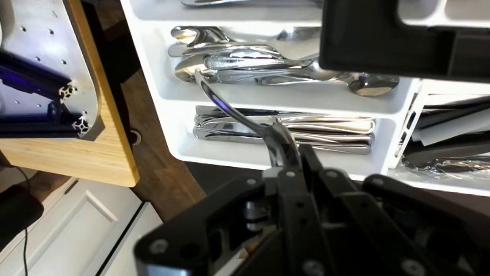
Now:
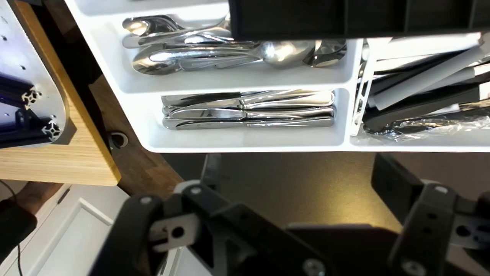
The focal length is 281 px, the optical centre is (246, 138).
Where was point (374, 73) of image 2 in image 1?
[424, 106]
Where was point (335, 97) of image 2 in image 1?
[376, 126]
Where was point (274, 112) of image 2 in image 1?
[309, 134]
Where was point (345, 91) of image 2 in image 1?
[391, 122]
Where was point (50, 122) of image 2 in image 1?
[81, 118]
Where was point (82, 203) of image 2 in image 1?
[88, 196]
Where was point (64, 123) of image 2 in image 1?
[94, 120]
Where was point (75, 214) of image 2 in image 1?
[81, 205]
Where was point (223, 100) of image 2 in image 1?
[258, 116]
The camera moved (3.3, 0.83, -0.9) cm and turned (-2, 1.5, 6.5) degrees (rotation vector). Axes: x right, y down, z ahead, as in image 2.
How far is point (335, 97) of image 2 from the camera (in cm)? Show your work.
Same point in image 1: (376, 126)
Lens distortion: small
Without the rotation = (376, 126) rotated by (2, -1.5, -6.5) degrees = (365, 102)
Shift in x = 365 − 335 = 30 px
Pixels from centre = 365 − 246 = 119 px
Depth = (focal length × move right − pixels from centre × move ahead) / shift = (281 × 3.3 − 119 × (-0.9)) / 30 = (927.3 − (-107.1)) / 30 = 1034.4 / 30 = 34.5 cm
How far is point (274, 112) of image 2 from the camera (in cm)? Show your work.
Same point in image 1: (309, 134)
Lens distortion: small
Without the rotation = (309, 134) rotated by (2, -1.5, -6.5) degrees = (300, 118)
Shift in x = 300 − 274 = 26 px
Pixels from centre = 300 − 246 = 54 px
Depth = (focal length × move right − pixels from centre × move ahead) / shift = (281 × 3.3 − 54 × (-0.9)) / 26 = (927.3 − (-48.6)) / 26 = 975.9 / 26 = 37.5 cm
